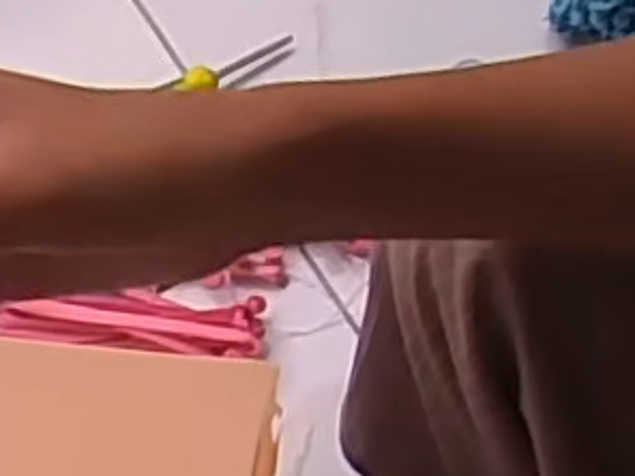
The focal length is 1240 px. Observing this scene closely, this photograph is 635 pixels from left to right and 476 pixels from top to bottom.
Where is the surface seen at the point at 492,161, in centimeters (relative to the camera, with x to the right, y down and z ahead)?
(4.6, -2.0, 32.4)

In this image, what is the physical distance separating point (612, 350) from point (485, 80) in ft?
0.432

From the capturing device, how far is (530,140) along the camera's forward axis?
331mm

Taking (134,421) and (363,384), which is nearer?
(134,421)

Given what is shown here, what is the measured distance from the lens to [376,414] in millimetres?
580

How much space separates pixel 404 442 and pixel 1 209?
1.155 feet

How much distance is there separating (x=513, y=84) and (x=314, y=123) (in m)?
0.074

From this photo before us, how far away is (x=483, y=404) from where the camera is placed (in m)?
0.419

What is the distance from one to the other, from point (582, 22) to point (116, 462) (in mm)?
476

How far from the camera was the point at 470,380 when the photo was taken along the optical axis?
0.416m

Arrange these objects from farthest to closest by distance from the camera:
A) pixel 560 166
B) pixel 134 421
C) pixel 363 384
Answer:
pixel 363 384 > pixel 134 421 > pixel 560 166

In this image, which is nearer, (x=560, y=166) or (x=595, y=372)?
(x=560, y=166)

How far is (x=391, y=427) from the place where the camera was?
57.7 cm

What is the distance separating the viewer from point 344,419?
2.008 feet

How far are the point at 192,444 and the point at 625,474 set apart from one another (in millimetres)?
173

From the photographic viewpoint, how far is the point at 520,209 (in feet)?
1.098

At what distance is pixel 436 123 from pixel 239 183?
5.8cm

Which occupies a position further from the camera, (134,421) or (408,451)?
(408,451)

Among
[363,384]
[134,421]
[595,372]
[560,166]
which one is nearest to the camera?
[560,166]

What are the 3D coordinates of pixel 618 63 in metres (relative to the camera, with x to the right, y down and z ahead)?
(0.089, -0.052, 0.362)

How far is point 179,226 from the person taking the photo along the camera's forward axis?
0.287 metres

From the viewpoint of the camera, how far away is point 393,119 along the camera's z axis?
1.022 ft

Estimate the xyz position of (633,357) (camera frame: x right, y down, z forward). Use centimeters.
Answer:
(11.1, 4.2, 43.0)
